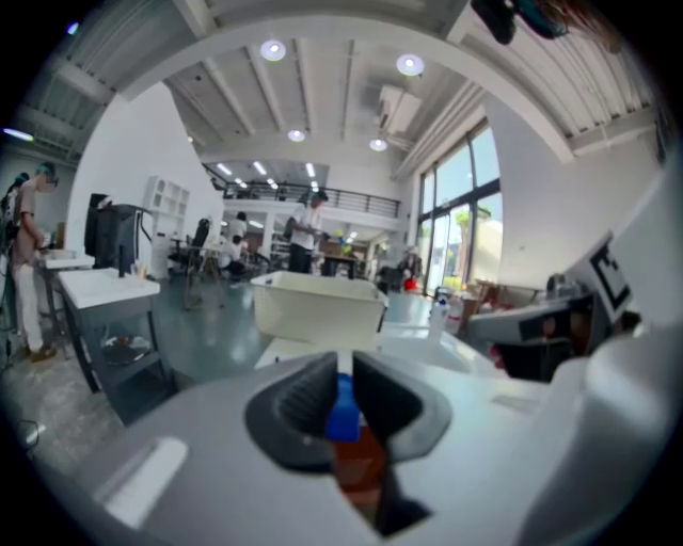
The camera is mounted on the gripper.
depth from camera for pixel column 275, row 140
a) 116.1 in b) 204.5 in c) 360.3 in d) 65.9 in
b
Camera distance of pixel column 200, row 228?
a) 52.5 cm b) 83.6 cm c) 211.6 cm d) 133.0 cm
c
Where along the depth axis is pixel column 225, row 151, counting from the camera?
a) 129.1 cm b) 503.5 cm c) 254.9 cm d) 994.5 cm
b
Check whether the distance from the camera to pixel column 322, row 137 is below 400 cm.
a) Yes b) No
b
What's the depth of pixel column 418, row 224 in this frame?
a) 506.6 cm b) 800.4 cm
a
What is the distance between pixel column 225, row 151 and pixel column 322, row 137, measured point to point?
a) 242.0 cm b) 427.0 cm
b
